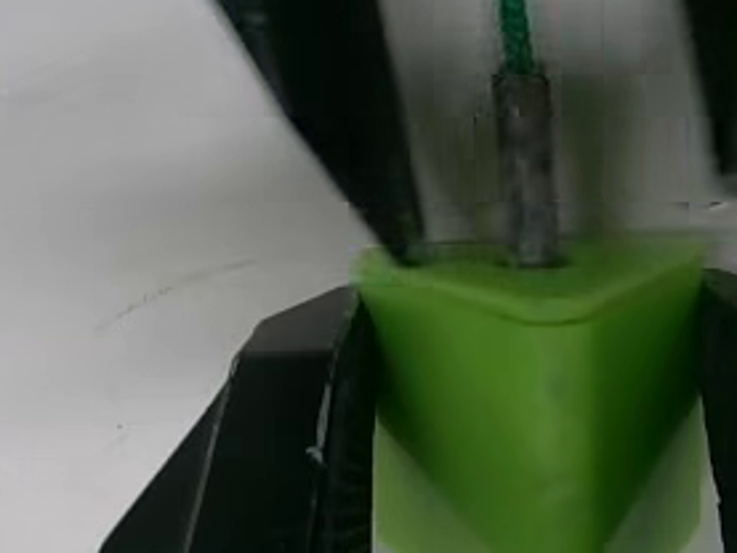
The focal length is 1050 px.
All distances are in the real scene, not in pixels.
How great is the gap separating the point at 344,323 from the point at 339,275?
20 mm

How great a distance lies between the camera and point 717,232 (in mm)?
99

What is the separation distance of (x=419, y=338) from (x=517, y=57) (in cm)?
3.1

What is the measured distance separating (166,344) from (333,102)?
0.04 meters

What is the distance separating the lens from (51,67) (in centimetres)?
10.5

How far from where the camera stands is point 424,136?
101mm

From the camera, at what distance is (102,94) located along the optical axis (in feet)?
0.34

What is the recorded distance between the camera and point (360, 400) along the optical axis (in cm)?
8.2

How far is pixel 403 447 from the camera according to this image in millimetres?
93

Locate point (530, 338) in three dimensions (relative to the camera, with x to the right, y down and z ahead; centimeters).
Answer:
(1.2, 0.5, 7.9)

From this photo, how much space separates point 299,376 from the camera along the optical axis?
7.4 centimetres

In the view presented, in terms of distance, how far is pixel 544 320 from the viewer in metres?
0.08

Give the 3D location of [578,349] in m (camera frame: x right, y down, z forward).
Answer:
(0.016, 0.006, 0.078)

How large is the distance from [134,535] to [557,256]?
1.78 inches

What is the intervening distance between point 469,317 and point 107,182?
0.140 feet

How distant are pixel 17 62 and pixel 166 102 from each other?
0.052 ft

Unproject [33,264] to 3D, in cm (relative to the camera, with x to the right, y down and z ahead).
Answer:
(-3.4, -0.1, 10.7)

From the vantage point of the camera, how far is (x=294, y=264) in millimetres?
103
